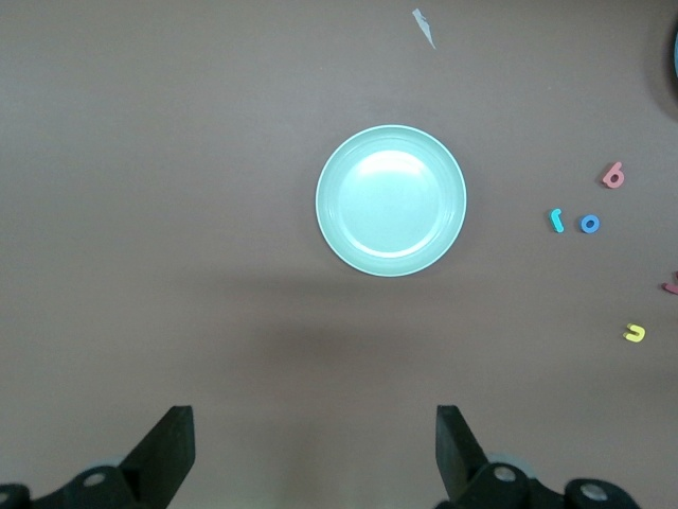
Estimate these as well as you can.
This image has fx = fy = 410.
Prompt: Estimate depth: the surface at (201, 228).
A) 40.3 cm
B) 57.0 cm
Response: B) 57.0 cm

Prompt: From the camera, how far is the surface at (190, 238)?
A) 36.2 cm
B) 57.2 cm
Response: B) 57.2 cm

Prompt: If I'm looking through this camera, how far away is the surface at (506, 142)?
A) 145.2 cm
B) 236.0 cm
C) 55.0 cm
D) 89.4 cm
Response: C) 55.0 cm

